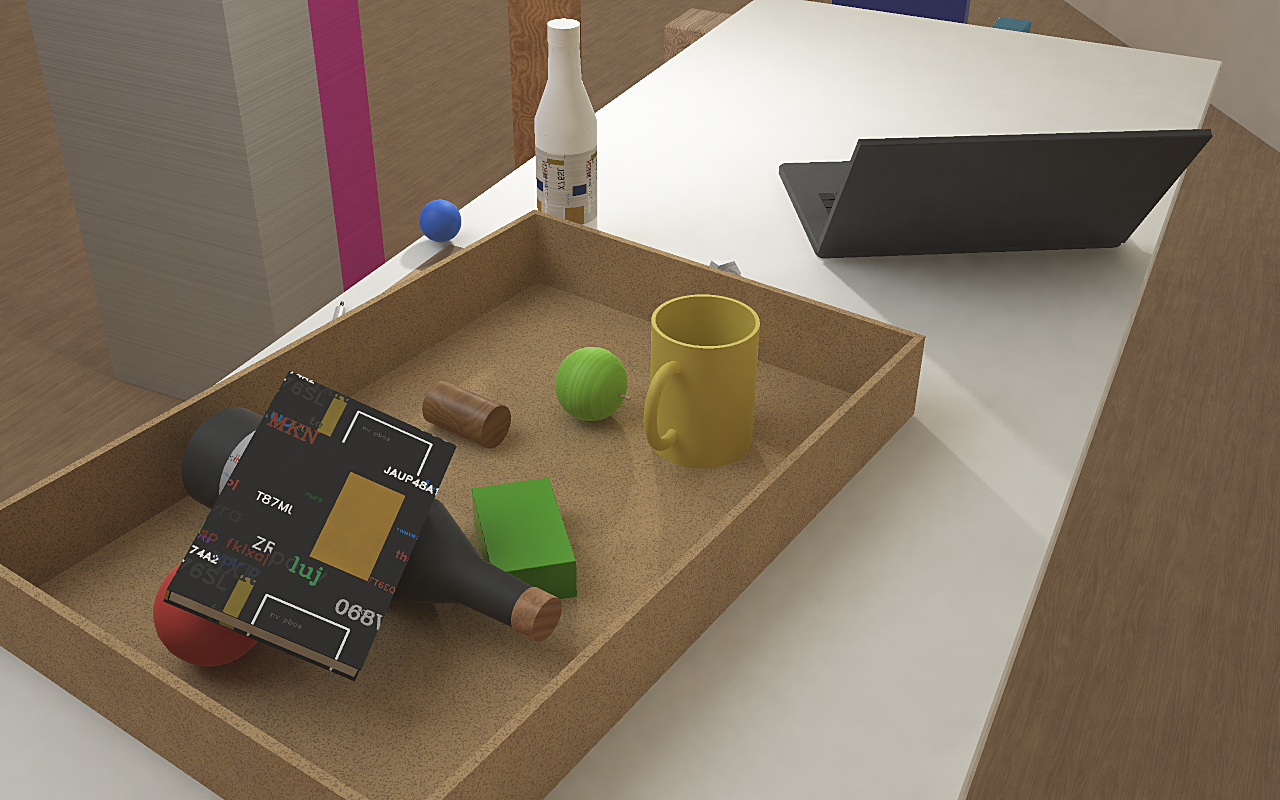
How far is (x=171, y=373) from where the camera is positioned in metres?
2.548

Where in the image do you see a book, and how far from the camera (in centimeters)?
(314,527), 82.3 centimeters

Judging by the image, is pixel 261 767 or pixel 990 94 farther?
pixel 990 94

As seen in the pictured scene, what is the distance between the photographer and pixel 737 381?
1008 mm

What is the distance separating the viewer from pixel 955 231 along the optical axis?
4.342 feet

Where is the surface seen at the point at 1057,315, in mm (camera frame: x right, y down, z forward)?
(391, -79, 1259)

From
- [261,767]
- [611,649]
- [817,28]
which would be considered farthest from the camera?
[817,28]

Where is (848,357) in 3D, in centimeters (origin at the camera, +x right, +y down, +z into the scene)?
(17.4, -3.5, 112.0)

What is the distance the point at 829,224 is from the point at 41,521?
0.744m

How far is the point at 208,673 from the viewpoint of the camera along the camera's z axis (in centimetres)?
85.3

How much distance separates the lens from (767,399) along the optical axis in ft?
3.694

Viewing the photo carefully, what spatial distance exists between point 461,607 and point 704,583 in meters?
0.168

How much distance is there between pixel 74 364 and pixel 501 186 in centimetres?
155.0

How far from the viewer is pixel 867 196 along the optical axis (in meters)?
1.246

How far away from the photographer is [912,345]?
3.482 ft

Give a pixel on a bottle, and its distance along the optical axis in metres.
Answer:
(566, 133), 1.265 metres

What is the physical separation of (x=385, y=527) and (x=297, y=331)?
17.04 inches

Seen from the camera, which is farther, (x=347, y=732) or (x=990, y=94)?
(x=990, y=94)

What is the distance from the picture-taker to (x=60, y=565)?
930mm
